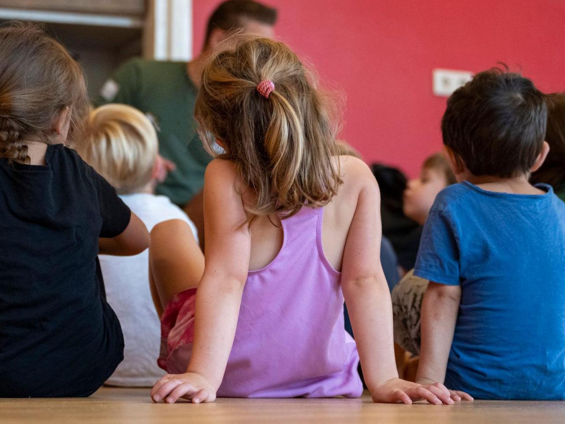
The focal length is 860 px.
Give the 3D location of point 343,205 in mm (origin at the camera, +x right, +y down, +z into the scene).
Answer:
(96, -10, 1361)

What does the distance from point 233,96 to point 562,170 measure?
792 mm

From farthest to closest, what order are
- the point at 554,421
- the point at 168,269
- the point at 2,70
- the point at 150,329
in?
1. the point at 150,329
2. the point at 168,269
3. the point at 2,70
4. the point at 554,421

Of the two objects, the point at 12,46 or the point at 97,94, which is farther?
the point at 97,94

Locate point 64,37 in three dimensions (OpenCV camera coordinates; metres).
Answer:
(-0.88, -0.71, 3.44)

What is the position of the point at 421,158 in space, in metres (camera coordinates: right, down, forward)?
(0.62, -0.24, 3.85)

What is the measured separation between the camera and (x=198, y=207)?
2.21 m

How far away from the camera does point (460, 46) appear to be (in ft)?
12.8

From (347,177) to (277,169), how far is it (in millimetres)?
147

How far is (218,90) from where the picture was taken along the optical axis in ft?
4.38

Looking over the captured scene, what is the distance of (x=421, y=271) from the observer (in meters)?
1.50

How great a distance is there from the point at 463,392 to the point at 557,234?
13.5 inches

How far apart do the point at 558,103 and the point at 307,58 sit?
641 mm

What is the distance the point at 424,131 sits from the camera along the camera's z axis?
3862 millimetres

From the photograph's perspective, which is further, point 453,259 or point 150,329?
point 150,329

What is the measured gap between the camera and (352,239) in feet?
4.45

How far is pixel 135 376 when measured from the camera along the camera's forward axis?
1835mm

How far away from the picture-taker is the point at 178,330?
1.44m

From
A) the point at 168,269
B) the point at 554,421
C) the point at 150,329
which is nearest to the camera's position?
the point at 554,421

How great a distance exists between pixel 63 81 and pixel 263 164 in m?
0.36

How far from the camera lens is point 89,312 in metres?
1.35

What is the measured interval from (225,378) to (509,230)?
553 mm

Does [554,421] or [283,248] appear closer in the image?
[554,421]
